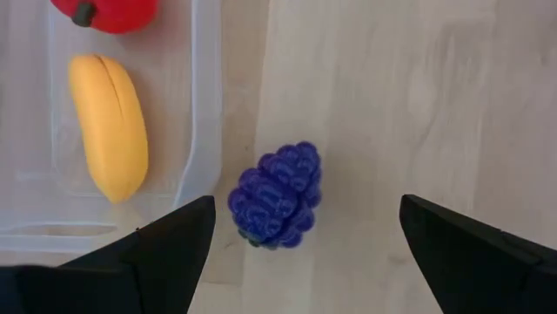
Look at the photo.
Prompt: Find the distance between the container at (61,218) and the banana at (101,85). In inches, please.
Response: 4 inches.

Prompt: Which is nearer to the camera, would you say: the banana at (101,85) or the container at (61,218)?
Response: The banana.

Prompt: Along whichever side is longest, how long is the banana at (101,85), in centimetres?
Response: 9 centimetres.

